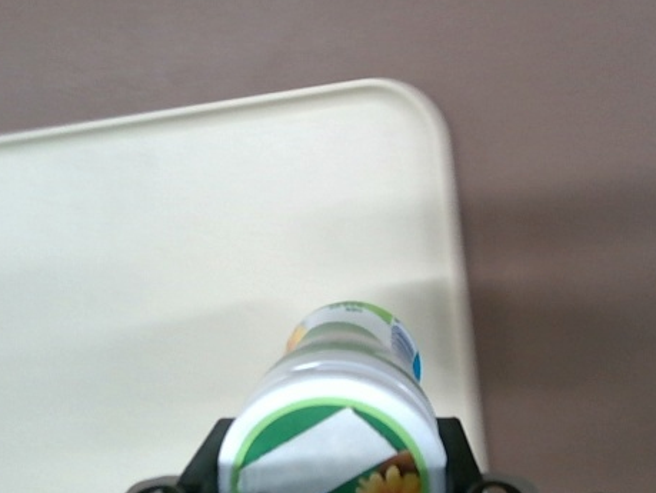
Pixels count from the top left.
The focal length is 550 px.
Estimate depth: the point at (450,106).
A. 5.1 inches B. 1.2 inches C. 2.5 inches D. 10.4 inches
D
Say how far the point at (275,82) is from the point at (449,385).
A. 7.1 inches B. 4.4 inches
A
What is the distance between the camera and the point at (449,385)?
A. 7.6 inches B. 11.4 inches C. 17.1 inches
B
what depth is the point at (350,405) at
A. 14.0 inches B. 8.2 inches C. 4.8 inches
C
